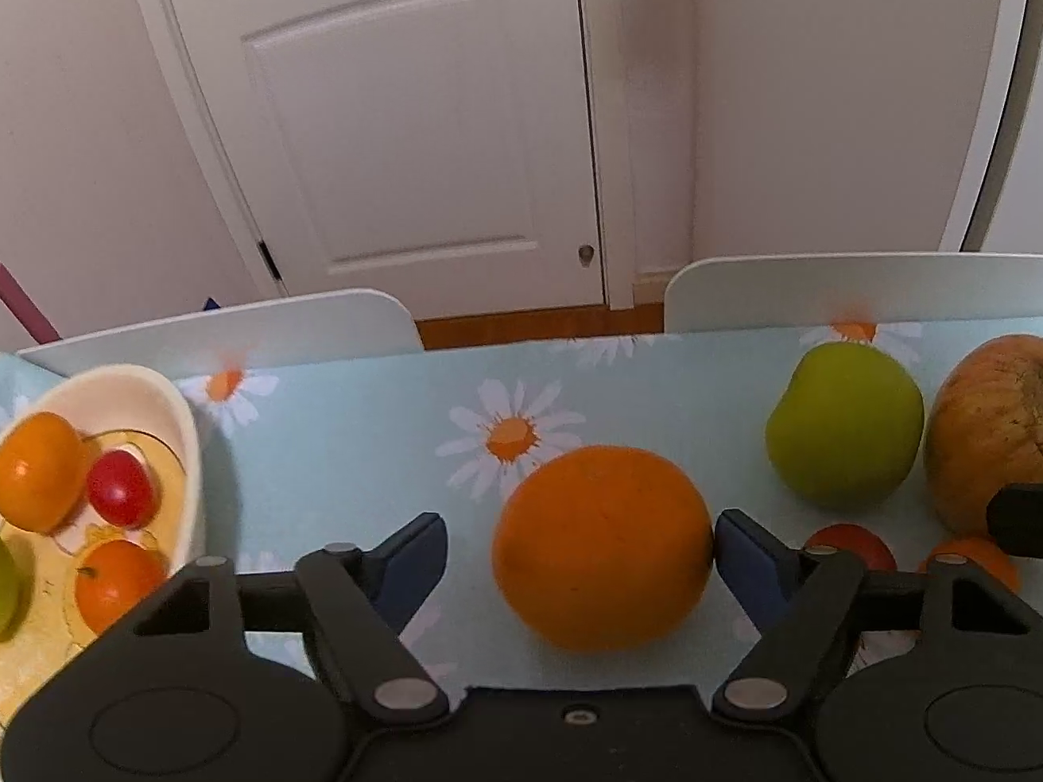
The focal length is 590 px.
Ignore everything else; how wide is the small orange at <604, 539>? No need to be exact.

Somewhere near 5 centimeters.

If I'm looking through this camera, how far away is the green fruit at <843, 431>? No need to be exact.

It's roughly 16 centimeters from the lens.

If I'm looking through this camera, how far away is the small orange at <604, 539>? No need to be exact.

Looks like 13 centimeters.

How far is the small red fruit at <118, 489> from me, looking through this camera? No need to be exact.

Somewhere near 18 centimeters.

